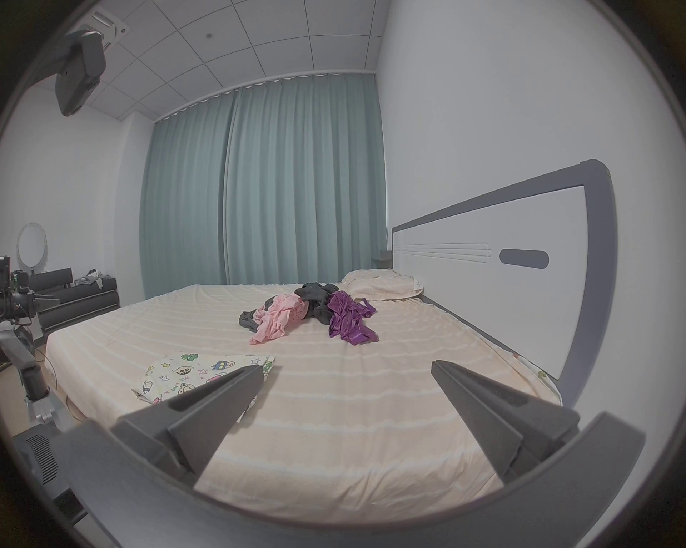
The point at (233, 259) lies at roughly 6.0 ft from the camera.
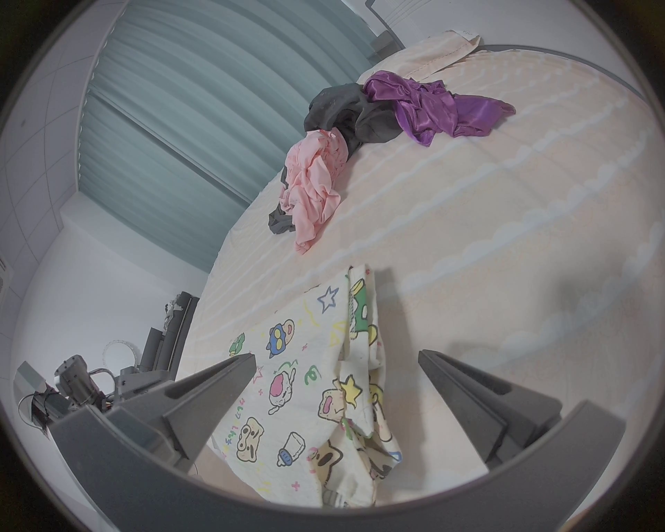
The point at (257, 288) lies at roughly 1.3 ft from the camera.
